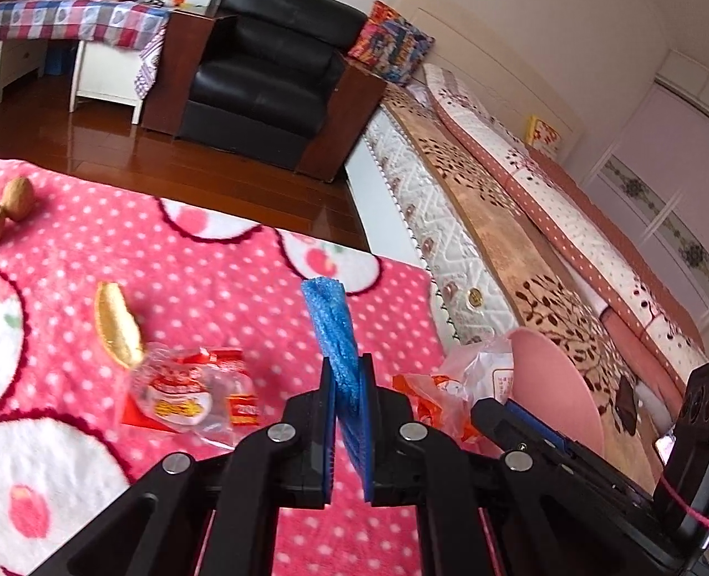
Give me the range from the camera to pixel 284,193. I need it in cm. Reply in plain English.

From the viewpoint of this photo, pixel 284,193 is 132.2 cm away.

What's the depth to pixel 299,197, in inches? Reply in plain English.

In this image, the depth of pixel 299,197 is roughly 53.1 in.

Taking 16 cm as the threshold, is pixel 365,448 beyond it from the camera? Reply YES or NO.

NO

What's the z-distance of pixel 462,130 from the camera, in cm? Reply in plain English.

The camera sees pixel 462,130 at a depth of 117.7 cm.

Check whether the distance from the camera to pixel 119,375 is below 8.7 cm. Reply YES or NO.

NO

